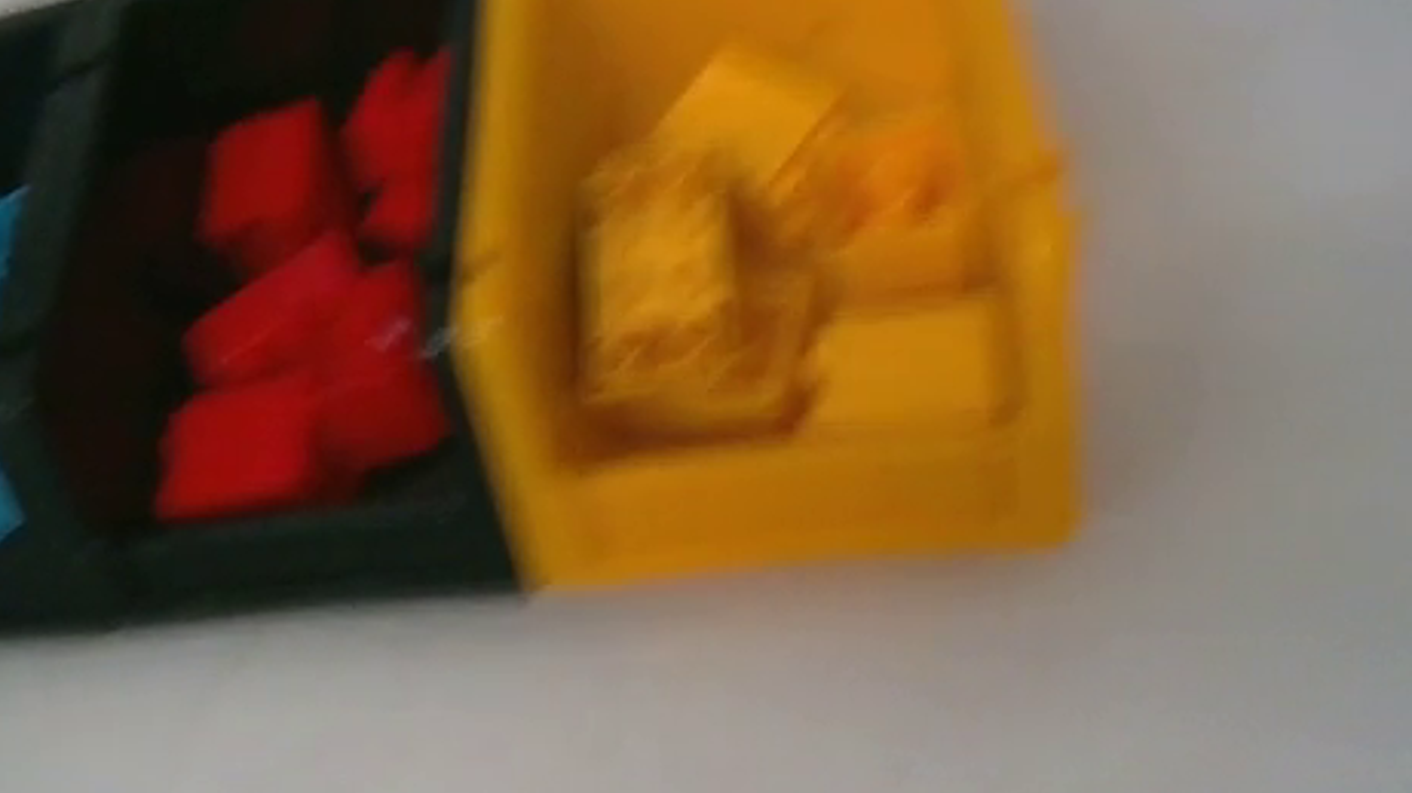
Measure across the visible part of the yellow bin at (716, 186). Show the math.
Actual size: about 12.3 cm
Edges: (466, 208), (1058, 156)
Size in the image = sqrt((1058 - 466)^2 + (208 - 156)^2) = 594 px
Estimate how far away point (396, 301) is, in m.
0.307
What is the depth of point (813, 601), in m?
0.288
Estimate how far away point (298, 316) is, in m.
0.324
